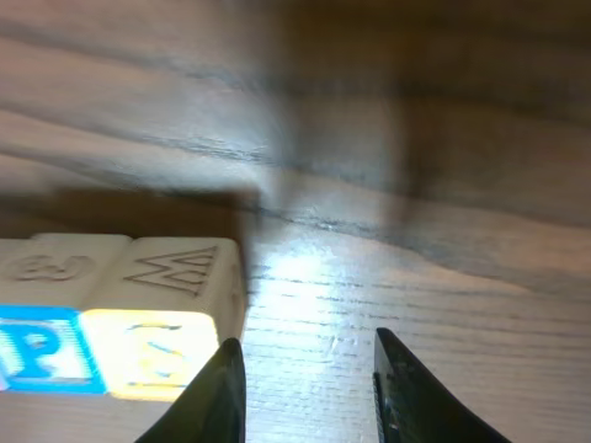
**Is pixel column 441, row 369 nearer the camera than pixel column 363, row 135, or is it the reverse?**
Pixel column 363, row 135 is nearer.

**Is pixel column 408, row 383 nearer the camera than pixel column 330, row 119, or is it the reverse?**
Pixel column 408, row 383 is nearer.

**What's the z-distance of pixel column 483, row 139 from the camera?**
9.3cm.

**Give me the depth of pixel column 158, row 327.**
About 9.0cm from the camera.

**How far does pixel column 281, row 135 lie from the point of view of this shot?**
Estimated at 9.6cm.

